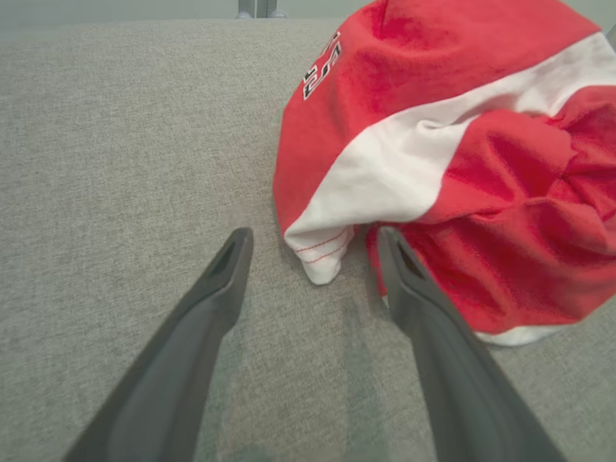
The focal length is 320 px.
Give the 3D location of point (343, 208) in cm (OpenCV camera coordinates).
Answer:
(1.3, -0.8, 11.8)

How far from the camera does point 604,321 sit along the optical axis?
16.4 centimetres

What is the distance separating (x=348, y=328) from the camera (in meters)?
0.133

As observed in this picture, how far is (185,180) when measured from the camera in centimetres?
15.7

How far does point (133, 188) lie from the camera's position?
149mm

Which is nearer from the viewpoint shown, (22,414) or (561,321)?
(22,414)

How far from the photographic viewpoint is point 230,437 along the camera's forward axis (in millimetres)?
106

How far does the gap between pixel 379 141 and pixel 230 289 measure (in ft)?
0.251

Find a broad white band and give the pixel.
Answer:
[418, 169]

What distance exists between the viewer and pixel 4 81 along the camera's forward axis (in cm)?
17.9

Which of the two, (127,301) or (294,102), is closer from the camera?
(127,301)

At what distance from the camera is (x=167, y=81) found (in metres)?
0.202

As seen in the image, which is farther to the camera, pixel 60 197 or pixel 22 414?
pixel 60 197

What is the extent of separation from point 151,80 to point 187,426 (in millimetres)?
210

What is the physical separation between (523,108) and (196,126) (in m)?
0.166

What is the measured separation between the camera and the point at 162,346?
6.4cm

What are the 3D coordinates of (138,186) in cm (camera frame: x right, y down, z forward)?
(-8.3, -2.2, 15.0)

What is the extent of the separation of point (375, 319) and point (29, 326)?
0.439 feet
